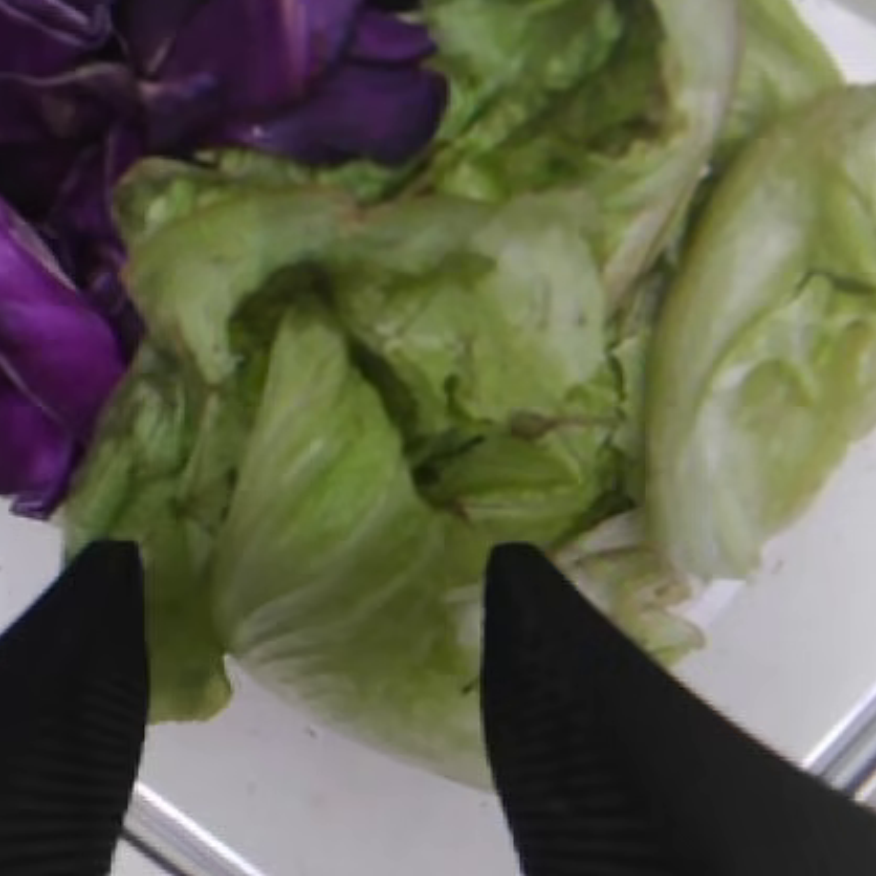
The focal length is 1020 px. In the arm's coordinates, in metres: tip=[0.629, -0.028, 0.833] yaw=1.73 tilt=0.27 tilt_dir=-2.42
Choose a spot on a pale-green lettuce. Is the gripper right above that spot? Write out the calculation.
Pale-green lettuce: at (353, 501)
Spot straight below the gripper: (318, 613)
Error right in the image ≈ 0.004 m
Error up in the image ≈ 0.014 m
Image right, in the arm's axes = (cos(yaw), sin(yaw)) = (cos(1.73), sin(1.73)) = (-0.159, 0.987)
Image up, in the arm's axes = (-sin(yaw), cos(yaw)) = (-0.987, -0.159)
Move = error right · image right + error up · image up = 0.004 · (-0.159, 0.987) + 0.014 · (-0.987, -0.159) = (-0.014, 0.002) m
Target = tip + move = (0.629, -0.028) + (-0.014, 0.002) = (0.615, -0.026) m
Length of the move = √((-0.014)² + 0.002²) = 0.014 m
Lined up (within 0.02 m)? 0.014 < 0.02, so yes
